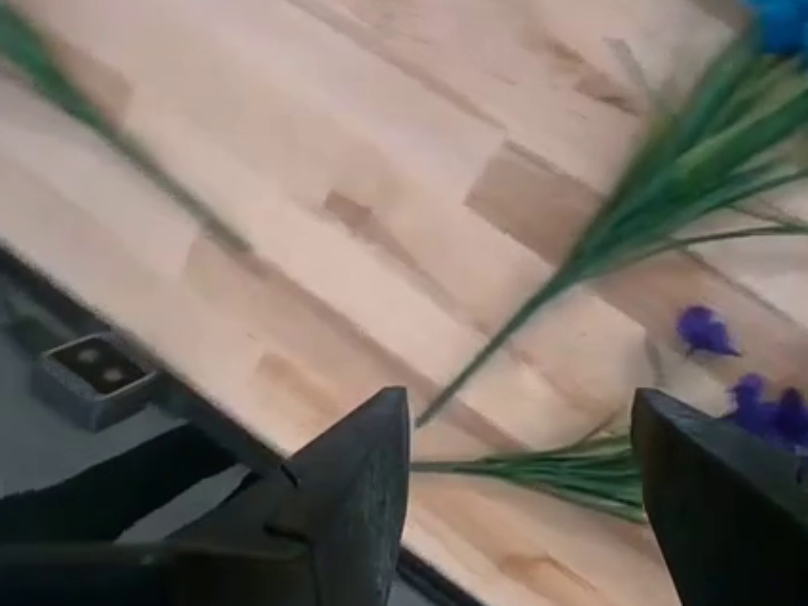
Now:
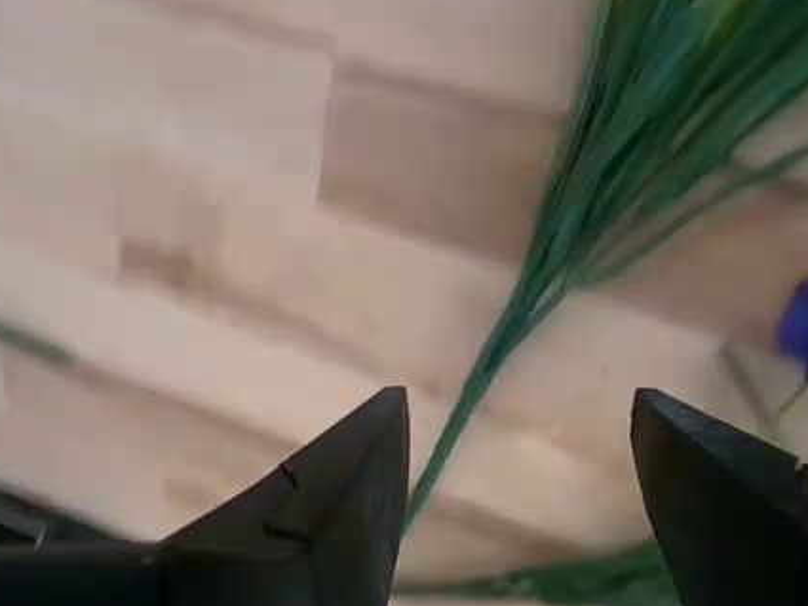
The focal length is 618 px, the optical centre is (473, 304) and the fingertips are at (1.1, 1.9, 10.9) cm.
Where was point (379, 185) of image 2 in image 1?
[501, 204]
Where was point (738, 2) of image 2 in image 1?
[696, 166]
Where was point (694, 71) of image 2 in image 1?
[668, 191]
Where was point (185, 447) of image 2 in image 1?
[294, 331]
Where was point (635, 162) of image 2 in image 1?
[629, 226]
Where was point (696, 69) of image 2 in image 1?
[669, 190]
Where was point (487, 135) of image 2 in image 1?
[564, 194]
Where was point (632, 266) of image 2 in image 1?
[612, 278]
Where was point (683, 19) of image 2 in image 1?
[671, 167]
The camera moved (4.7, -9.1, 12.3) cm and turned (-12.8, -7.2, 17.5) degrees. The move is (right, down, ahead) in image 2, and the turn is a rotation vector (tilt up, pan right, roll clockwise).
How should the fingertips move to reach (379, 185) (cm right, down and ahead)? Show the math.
Match in image 1: (501, 204)
Lens distortion: small
Corrected for the turn = (501, 204) rotated by (12.8, 7.2, -17.5) degrees = (527, 38)
Parallax in x = 527 − 379 = 148 px
Pixels from centre = 527 − 473 = 54 px
Depth = (focal length × move right − pixels from centre × move ahead) / parallax = (618 × 4.7 − 54 × 12.3) / 148 = (2904.6 − 664.2) / 148 = 2240.4 / 148 = 15.1 cm
Right of the camera = (x − centre x) × depth / focal length = (379 − 473) × 15.1 / 618 = -2.3 cm
Down from the camera = (y − centre y) × depth / focal length = (185 − 304) × 15.1 / 618 = -2.9 cm
Offset = (right, down, depth) − fingertips = (-2.3, -2.9, 15.1) − (1.1, 1.9, 10.9) = (-3.4, -4.8, 4.2) cm
Between the fingers? no
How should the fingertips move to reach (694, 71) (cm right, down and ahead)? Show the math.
Match in image 1: (668, 191)
Lens distortion: small
Corrected for the turn = (668, 191) rotated by (12.8, 7.2, -17.5) degrees = (704, -43)
Parallax in y = -43 − 71 = -114 px
Pixels from centre = -43 − 304 = -347 px
Depth = (focal length × move down − pixels from centre × move ahead) / parallax = (618 × (-9.1) − (-347) × 12.3) / (-114) = (-5623.8 − (-4268.1)) / (-114) = -1355.7 / (-114) = 11.9 cm
Right of the camera = (x − centre x) × depth / focal length = (694 − 473) × 11.9 / 618 = 4.3 cm
Down from the camera = (y − centre y) × depth / focal length = (71 − 304) × 11.9 / 618 = -4.5 cm
Offset = (right, down, depth) − fingertips = (4.3, -4.5, 11.9) − (1.1, 1.9, 10.9) = (3.2, -6.4, 1.0) cm
Between the fingers? no
